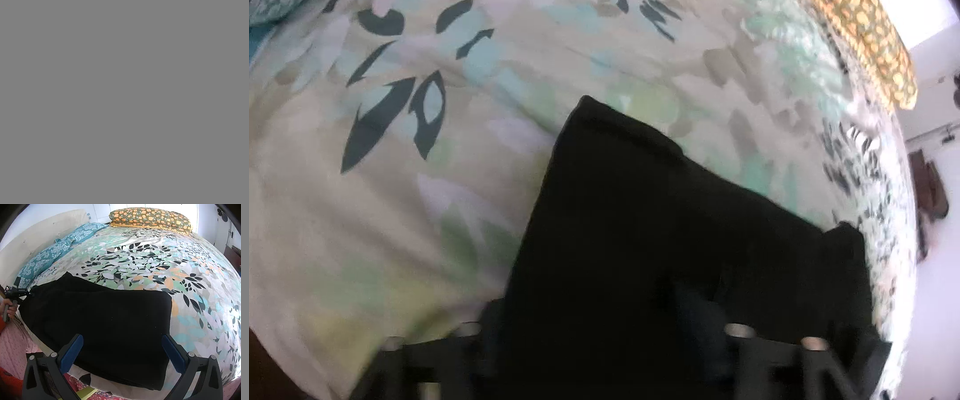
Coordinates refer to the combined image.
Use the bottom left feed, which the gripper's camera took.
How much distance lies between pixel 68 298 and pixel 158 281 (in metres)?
0.25

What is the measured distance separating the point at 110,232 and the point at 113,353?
1.05 meters

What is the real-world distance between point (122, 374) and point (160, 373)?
0.202 feet

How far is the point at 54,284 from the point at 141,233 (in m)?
0.73

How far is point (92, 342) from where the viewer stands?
0.15m

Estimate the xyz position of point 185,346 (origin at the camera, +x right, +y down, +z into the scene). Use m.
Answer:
(0.119, 0.072, 0.132)

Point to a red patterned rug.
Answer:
(105, 395)

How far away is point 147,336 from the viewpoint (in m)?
0.14

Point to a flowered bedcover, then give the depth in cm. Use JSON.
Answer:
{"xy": [150, 257], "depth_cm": 32.9}

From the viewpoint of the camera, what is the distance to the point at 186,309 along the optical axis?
0.576 feet

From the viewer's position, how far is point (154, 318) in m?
0.16

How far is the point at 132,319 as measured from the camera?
0.16 metres

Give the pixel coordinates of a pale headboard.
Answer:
(37,237)

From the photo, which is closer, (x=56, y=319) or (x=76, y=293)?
(x=56, y=319)

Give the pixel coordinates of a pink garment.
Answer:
(13, 346)

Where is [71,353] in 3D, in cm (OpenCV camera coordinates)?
(-4.9, 4.5, 7.3)

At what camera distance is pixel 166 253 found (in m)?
0.33

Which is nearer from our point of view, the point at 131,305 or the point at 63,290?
the point at 131,305

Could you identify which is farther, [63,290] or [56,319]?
[63,290]

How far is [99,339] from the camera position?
5.97 inches

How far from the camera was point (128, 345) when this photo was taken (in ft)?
0.46

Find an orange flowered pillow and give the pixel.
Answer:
(150,217)
